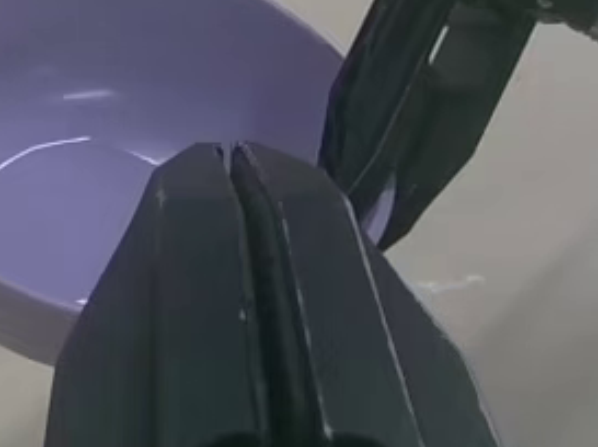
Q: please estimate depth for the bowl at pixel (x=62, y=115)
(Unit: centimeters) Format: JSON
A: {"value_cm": 24}
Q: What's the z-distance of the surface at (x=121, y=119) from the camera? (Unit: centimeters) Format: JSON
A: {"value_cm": 24}
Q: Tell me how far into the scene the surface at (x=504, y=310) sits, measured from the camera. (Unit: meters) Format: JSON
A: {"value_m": 0.41}
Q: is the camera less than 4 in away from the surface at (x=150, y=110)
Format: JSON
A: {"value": false}
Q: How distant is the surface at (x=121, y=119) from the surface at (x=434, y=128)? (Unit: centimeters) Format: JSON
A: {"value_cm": 9}
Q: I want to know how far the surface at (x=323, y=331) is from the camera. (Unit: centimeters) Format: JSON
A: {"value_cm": 6}
